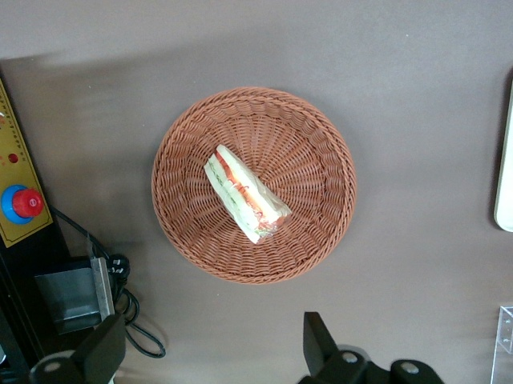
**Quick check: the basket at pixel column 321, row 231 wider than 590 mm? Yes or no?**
No

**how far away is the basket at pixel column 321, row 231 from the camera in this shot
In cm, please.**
47.5 cm

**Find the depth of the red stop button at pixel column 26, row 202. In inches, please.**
17.5 in

